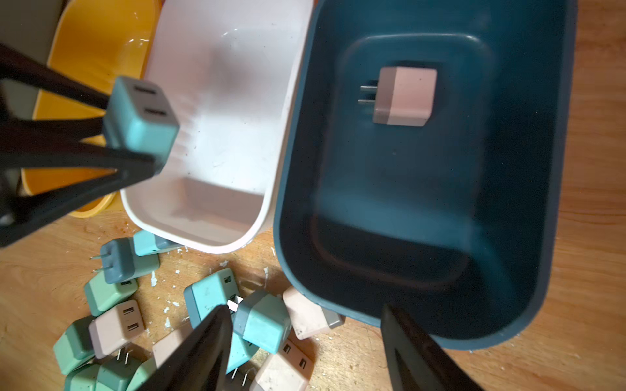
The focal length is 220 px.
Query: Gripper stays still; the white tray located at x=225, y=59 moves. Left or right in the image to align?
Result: Right
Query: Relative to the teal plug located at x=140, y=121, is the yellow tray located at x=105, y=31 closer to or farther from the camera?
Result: Farther
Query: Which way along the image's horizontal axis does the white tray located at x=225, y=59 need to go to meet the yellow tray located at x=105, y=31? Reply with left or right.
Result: Left
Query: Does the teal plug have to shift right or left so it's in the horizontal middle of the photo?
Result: Right
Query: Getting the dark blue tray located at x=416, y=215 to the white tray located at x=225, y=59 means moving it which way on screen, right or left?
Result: Left
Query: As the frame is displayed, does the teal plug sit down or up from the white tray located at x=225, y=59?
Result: Down
